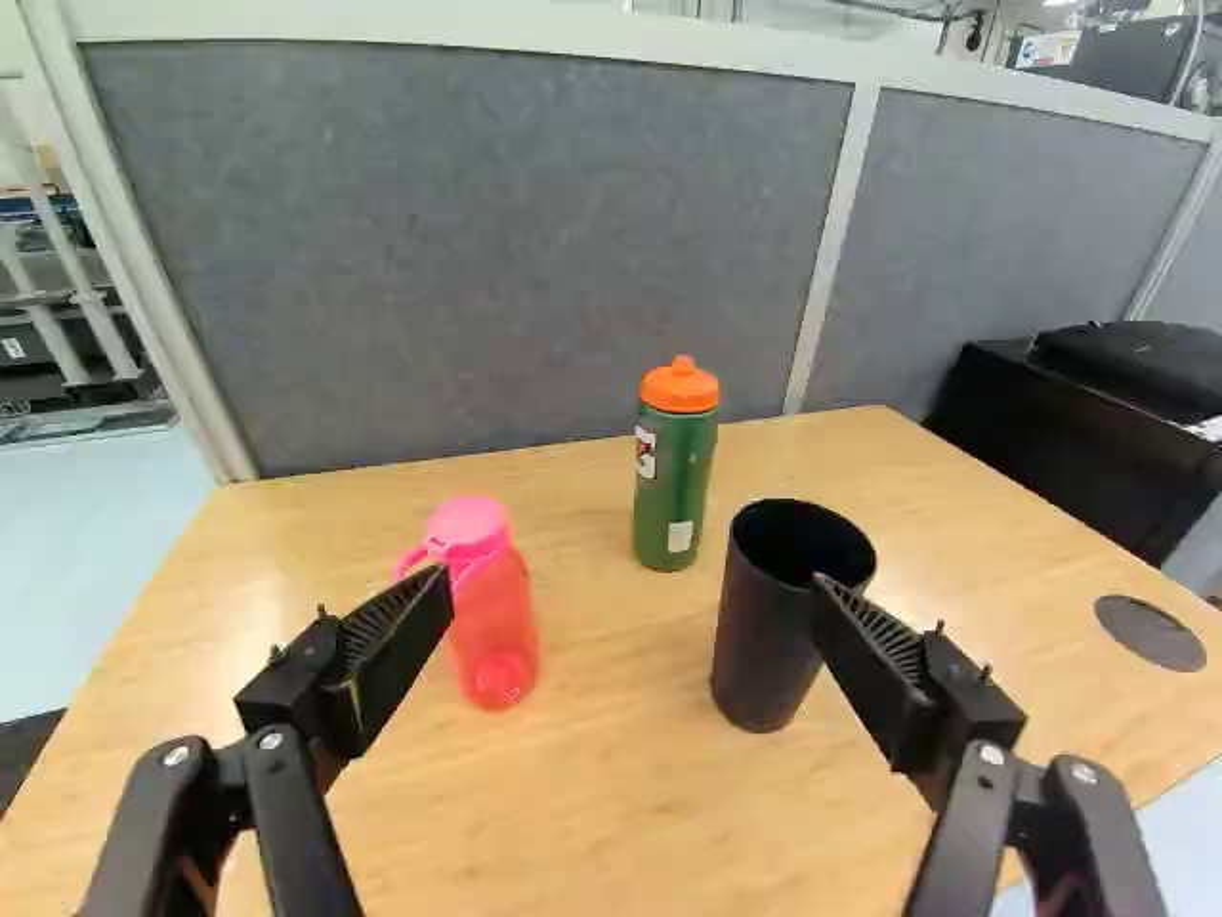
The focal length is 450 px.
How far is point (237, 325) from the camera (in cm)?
52.2
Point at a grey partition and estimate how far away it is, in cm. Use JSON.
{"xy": [459, 249], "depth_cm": 55.0}
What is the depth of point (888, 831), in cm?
29.9
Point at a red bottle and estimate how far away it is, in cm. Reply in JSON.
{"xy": [499, 621], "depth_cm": 31.7}
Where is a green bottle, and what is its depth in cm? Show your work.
Position in the image: (674, 480)
Endpoints: (635, 460), (711, 466)
Apparent size = √((711 − 635)² + (466 − 460)²) = 76 px
True size ≈ 7.1 cm
Distance from the camera = focal length × true size ÷ apparent size = 450 × 7.1 ÷ 76 = 42.0 cm
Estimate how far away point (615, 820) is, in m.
0.301
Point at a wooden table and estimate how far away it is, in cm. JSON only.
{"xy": [575, 803], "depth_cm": 30.9}
